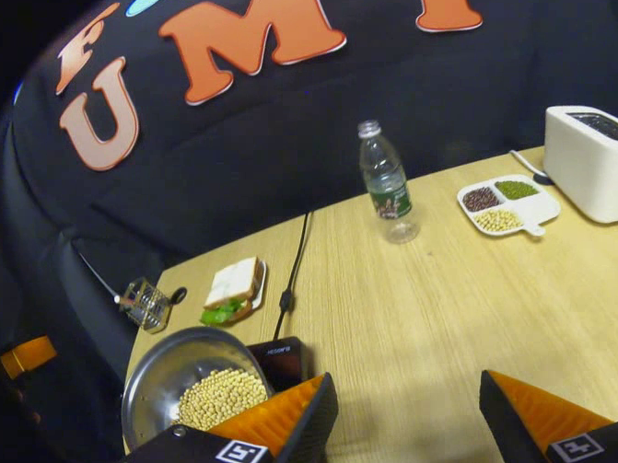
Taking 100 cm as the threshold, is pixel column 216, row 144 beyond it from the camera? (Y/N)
N.
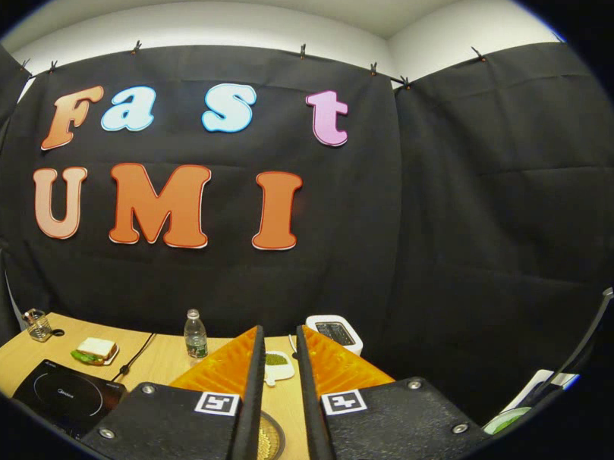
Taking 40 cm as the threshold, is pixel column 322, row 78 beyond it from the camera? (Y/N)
Y.
